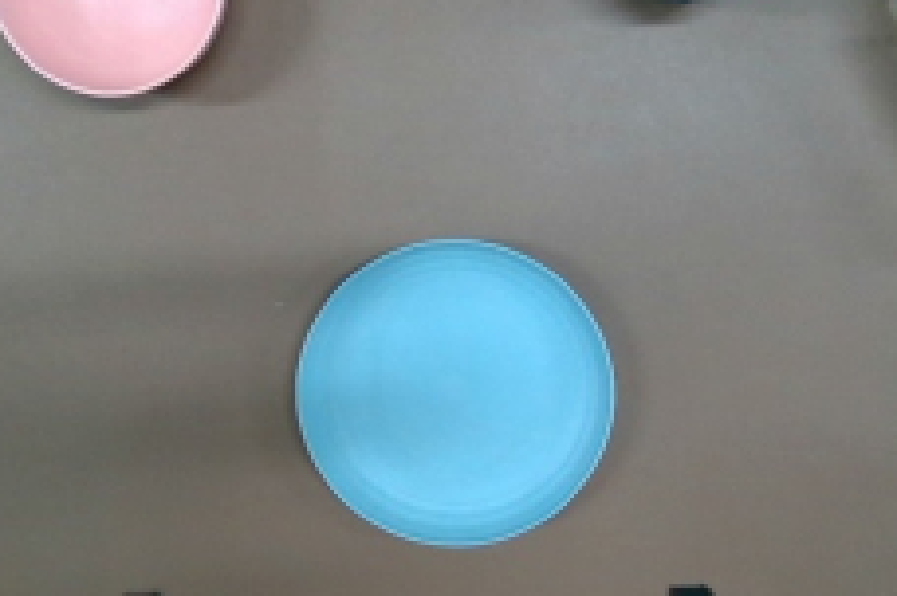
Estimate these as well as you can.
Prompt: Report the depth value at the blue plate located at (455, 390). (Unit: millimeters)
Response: Looking through the camera, the blue plate located at (455, 390) is about 551 mm away.

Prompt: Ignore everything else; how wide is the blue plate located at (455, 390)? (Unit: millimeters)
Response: Side to side, the width of the blue plate located at (455, 390) is about 206 mm.

